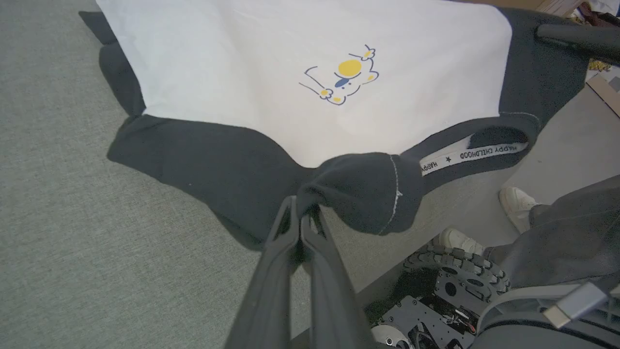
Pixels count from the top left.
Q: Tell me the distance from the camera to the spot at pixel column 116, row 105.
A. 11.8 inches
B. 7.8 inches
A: B. 7.8 inches
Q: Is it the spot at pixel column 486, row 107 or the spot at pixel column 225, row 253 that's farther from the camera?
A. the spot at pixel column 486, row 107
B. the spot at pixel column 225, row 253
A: A. the spot at pixel column 486, row 107
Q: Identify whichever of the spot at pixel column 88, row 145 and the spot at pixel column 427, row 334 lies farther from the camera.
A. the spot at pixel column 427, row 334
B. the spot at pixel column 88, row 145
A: A. the spot at pixel column 427, row 334
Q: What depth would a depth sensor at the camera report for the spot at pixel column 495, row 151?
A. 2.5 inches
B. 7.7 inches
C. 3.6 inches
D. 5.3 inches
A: B. 7.7 inches
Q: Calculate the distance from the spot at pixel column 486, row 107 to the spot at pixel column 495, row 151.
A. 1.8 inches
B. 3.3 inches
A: A. 1.8 inches
